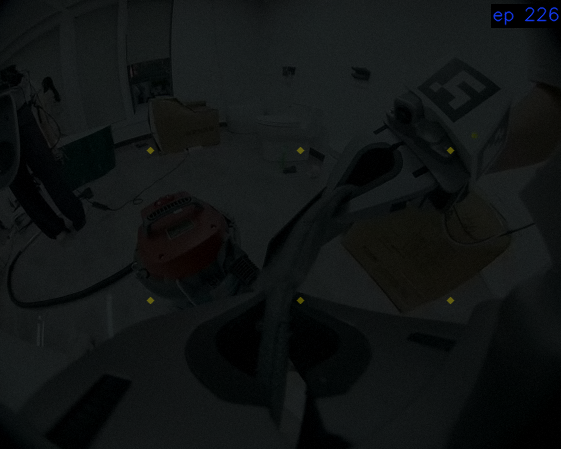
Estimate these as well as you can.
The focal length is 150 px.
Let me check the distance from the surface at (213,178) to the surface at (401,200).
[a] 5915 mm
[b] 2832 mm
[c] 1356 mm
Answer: c
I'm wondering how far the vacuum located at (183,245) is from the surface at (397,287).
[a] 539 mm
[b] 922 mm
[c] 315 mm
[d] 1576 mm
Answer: b
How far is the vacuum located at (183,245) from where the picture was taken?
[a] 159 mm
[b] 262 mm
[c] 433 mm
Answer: b
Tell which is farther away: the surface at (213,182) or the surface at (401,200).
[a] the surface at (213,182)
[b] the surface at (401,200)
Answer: a
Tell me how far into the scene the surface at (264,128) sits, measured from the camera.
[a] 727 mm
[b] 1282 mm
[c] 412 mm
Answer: b
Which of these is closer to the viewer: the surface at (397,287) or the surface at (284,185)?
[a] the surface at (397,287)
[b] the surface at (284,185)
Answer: a
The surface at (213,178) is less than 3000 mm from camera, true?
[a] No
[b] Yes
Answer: b
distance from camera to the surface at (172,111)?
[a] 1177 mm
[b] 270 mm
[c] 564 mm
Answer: a
